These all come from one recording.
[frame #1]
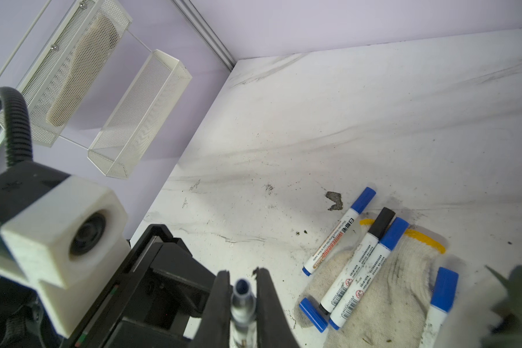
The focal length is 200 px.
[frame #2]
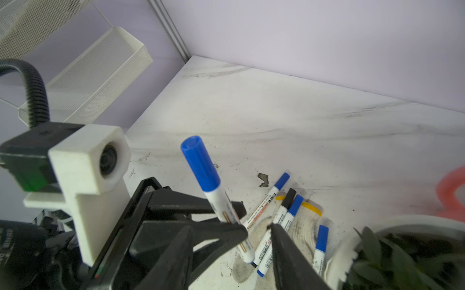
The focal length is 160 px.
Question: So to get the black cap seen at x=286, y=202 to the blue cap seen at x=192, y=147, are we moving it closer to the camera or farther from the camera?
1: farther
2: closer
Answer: 2

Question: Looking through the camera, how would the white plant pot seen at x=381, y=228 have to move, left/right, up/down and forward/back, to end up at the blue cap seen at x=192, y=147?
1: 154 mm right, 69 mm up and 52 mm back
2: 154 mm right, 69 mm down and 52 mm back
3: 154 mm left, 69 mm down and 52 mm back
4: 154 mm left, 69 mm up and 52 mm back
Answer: 4

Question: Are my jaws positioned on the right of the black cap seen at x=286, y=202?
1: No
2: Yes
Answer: 1

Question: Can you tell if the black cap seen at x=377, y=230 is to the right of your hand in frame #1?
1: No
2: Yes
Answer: 2

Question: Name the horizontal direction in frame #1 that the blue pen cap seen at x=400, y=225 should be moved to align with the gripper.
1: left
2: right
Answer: 1

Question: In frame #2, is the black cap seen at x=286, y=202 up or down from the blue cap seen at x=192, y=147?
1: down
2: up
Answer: 1

